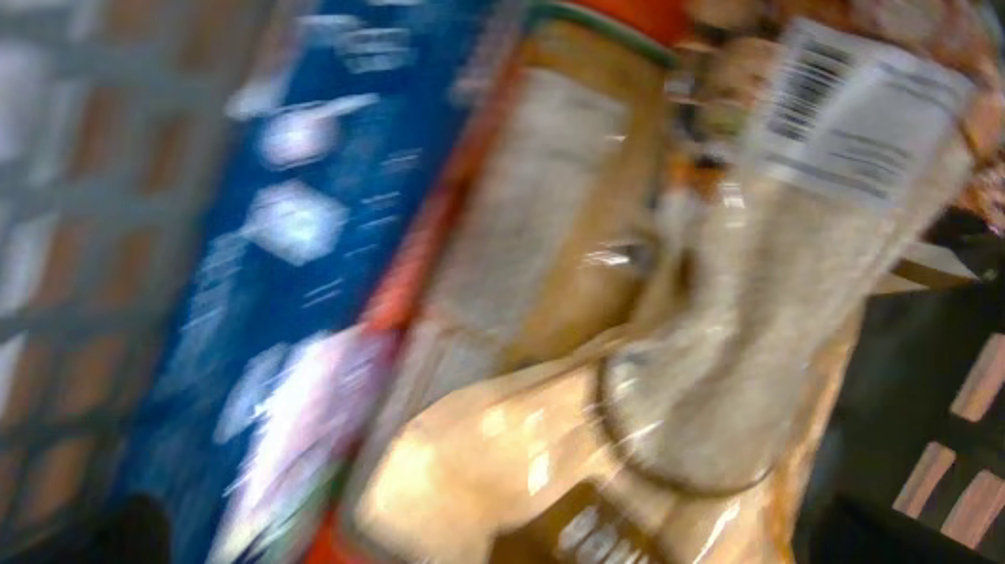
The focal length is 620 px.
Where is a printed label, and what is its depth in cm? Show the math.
Position in the image: (856, 118)
Endpoints: (773, 88), (934, 151)
Apparent size = √((934 − 773)² + (151 − 88)²) = 173 px
Real size ≈ 4.6 cm
Distance from the camera = focal length × real size / apparent size = 620 × 4.6 / 173 = 16.5 cm
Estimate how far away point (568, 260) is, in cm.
19.2
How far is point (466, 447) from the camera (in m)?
0.19
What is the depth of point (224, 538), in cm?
17.8
